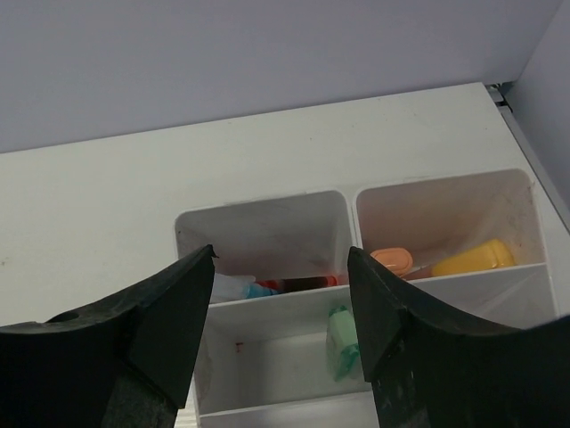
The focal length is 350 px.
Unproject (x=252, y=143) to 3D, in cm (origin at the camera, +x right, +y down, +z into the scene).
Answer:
(-4.4, -7.5, 38.3)

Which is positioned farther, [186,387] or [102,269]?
[102,269]

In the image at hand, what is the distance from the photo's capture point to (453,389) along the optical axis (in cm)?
5.6

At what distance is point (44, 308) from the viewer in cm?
30.8

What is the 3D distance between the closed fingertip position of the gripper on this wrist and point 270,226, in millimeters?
61

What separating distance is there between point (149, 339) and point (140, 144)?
35.7cm

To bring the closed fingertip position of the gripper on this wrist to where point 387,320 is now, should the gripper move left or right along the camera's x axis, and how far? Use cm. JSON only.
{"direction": "right", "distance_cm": 2.9}

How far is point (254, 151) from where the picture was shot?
377 millimetres

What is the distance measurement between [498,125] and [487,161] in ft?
0.173

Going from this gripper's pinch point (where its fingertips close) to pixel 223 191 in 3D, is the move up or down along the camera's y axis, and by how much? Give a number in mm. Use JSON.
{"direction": "up", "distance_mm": 40}

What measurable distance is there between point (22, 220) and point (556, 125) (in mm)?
561

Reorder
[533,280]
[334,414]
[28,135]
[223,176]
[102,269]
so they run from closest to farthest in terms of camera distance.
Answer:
1. [533,280]
2. [334,414]
3. [102,269]
4. [223,176]
5. [28,135]

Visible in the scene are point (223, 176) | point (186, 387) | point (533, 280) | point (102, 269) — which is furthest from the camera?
point (223, 176)

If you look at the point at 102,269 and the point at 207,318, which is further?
the point at 102,269

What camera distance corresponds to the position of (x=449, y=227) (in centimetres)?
23.4

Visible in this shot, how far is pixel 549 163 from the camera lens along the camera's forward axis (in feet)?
1.204

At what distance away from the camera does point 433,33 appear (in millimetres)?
341

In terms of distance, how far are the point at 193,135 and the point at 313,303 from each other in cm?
26.9

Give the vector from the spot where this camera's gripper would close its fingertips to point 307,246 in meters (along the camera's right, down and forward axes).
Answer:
(0.016, 0.004, 0.087)

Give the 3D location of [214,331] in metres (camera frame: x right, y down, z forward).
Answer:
(-0.050, 0.076, 0.221)

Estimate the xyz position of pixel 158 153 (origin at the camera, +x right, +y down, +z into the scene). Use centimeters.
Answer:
(-15.0, -6.4, 38.6)

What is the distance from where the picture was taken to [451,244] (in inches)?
10.11

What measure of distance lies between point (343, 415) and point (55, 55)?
38.8 cm

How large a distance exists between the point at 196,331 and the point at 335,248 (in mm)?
130

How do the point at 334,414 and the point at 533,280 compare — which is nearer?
the point at 533,280

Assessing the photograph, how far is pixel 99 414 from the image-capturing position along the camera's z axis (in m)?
0.068

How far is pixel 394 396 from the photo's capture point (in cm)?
8.1
